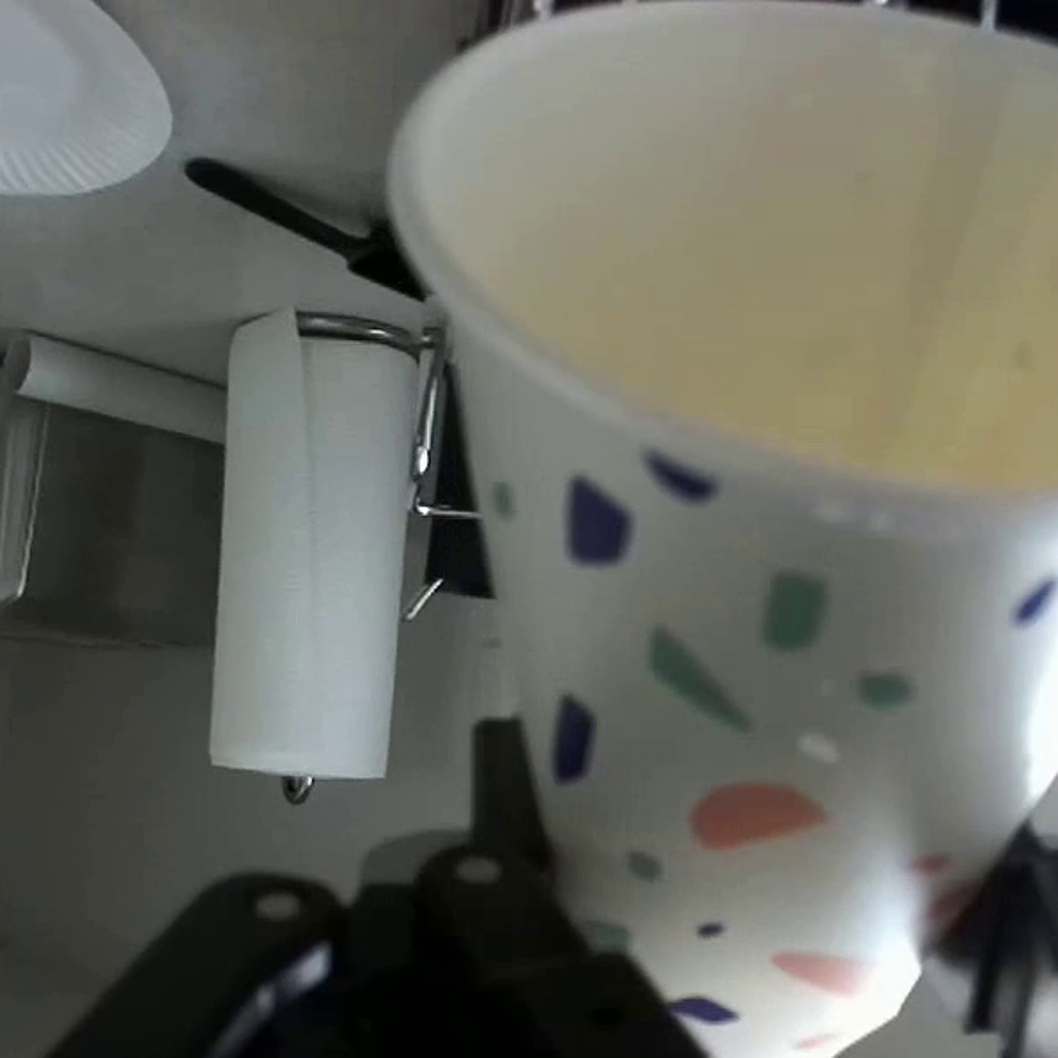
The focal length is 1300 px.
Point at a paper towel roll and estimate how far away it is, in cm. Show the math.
Position in the image: (318, 392)
Endpoints: (295, 773), (325, 341)
Apparent size = √((325 − 295)² + (773 − 341)²) = 433 px
Physical size ≈ 27.3 cm
Depth = focal length × physical size ÷ apparent size = 1300 × 27.3 ÷ 433 = 82.0 cm
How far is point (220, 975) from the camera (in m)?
0.106
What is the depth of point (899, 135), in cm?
12.7
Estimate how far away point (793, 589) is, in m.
0.089
